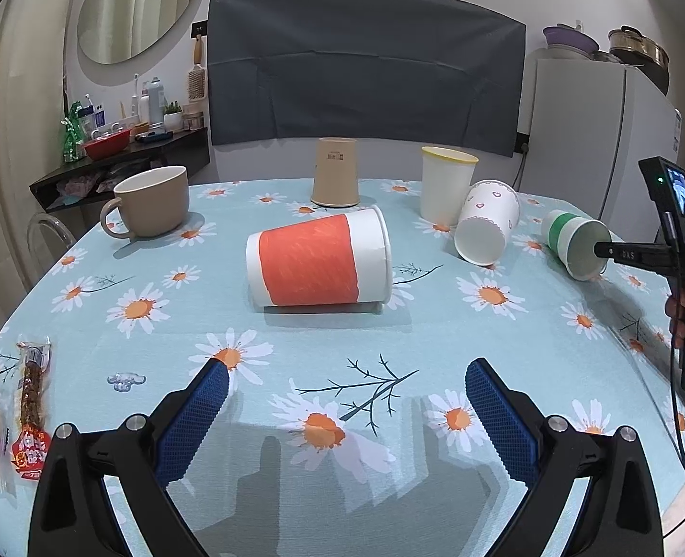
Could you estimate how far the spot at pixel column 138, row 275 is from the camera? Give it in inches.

9.4in

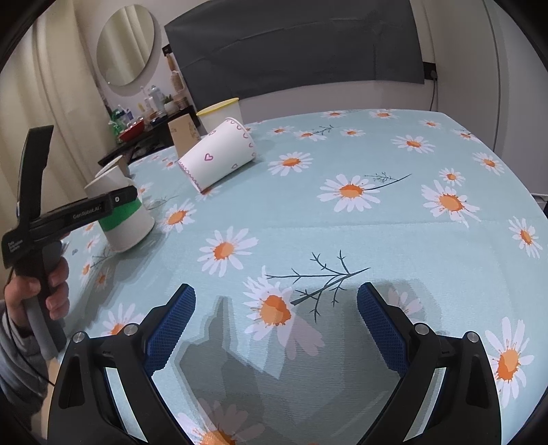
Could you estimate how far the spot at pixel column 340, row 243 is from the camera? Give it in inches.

6.0in

